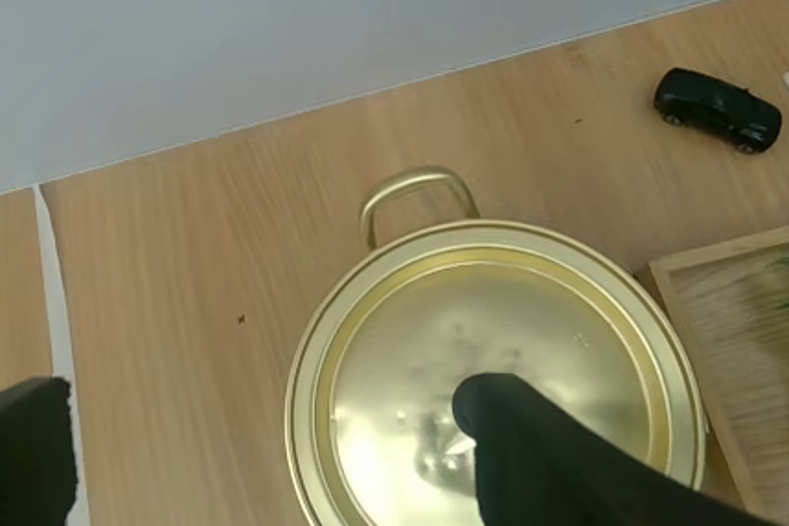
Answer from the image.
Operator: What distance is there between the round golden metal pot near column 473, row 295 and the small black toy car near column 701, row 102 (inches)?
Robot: It's about 7.2 inches.
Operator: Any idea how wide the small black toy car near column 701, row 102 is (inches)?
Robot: Maybe 1.1 inches.
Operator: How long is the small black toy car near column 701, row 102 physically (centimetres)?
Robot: It's about 6.7 centimetres long.
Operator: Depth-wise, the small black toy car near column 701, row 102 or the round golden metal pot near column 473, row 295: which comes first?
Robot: The round golden metal pot is nearer.
